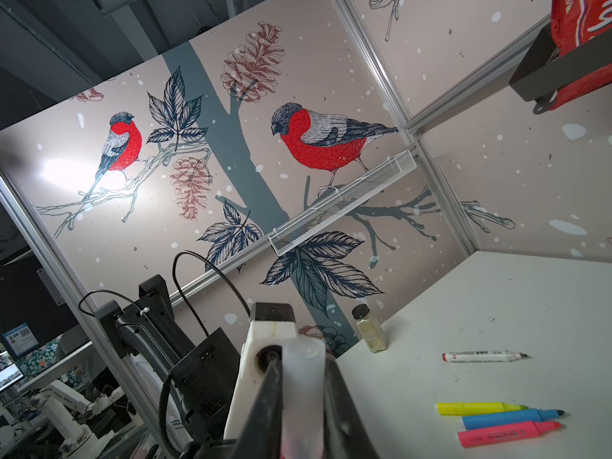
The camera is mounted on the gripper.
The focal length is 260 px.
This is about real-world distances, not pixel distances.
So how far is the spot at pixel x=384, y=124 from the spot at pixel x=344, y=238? approximately 0.365 meters
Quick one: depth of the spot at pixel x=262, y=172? approximately 0.757 meters
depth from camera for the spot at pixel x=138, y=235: approximately 0.697 meters
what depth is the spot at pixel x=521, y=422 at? approximately 0.342 meters
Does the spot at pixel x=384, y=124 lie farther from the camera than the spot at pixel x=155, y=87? yes
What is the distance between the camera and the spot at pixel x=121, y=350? approximately 0.376 meters
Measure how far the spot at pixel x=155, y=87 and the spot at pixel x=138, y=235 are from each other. approximately 0.388 meters
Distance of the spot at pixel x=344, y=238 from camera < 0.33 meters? no
